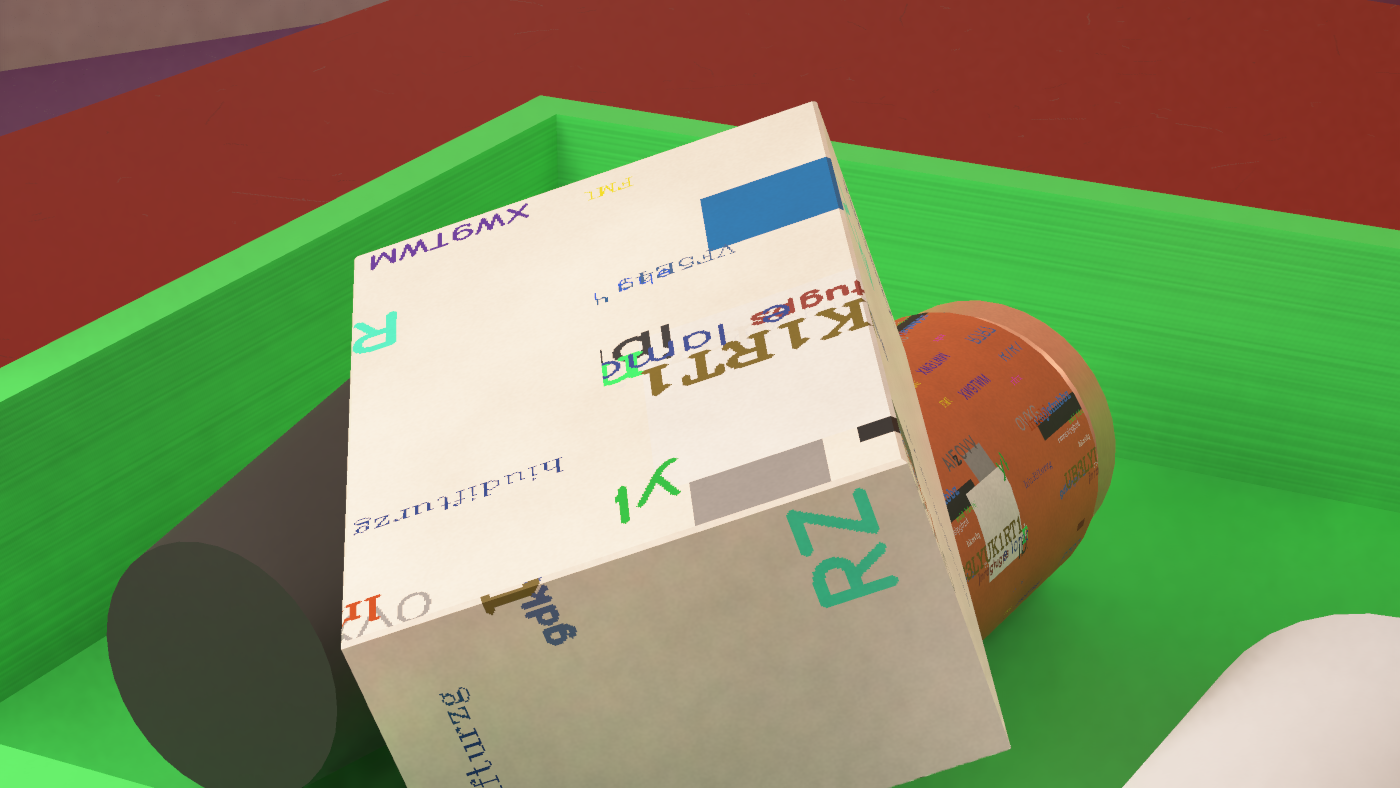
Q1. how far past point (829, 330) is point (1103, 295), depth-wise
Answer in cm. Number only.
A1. 29.1

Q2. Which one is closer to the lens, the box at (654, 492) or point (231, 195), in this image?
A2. box at (654, 492)

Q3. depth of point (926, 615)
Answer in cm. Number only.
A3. 56.8

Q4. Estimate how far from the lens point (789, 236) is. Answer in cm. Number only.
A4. 63.2

